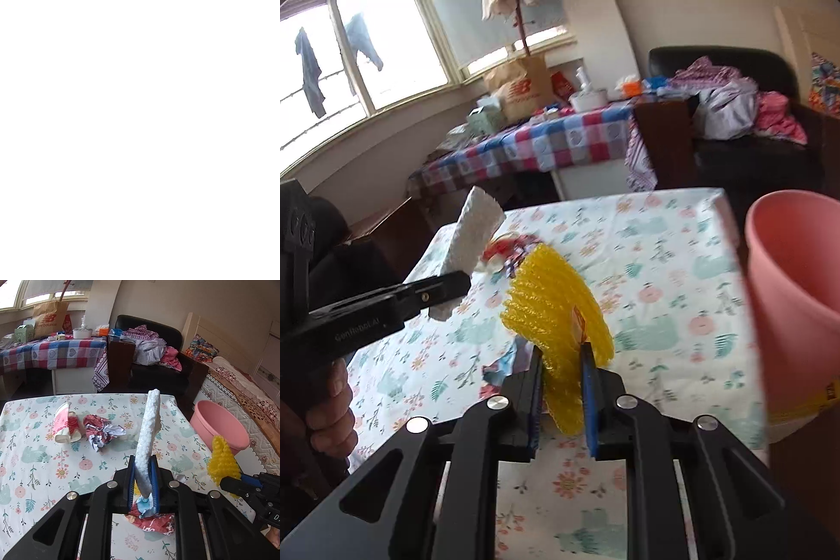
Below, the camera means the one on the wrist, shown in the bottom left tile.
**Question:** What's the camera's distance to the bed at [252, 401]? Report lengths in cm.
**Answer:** The range from the camera to the bed at [252, 401] is 86.0 centimetres.

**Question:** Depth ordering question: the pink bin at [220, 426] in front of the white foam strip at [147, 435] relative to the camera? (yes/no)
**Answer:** No

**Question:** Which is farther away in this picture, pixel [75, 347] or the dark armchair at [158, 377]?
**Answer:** Between pixel [75, 347] and the dark armchair at [158, 377], the object deeper in the scene is the dark armchair at [158, 377].

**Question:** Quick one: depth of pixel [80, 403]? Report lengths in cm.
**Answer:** The z-distance from the camera to pixel [80, 403] is 30.2 centimetres.

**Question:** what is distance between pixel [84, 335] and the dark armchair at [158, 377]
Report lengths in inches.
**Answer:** Between pixel [84, 335] and the dark armchair at [158, 377], the distance is 27.8 inches.

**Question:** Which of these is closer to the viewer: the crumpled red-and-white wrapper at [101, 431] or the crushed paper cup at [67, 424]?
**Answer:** Between the crumpled red-and-white wrapper at [101, 431] and the crushed paper cup at [67, 424], the one that comes first in depth is the crushed paper cup.

